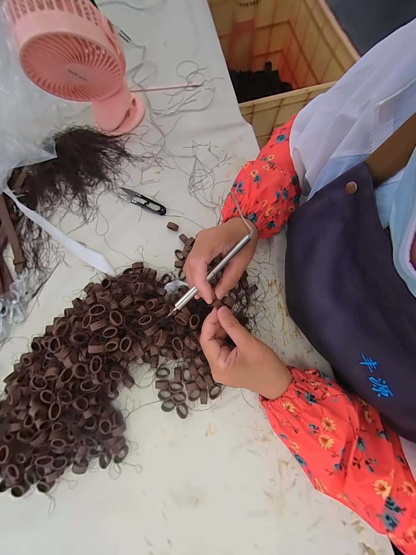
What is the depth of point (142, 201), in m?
0.369
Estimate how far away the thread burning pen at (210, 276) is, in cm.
23.4
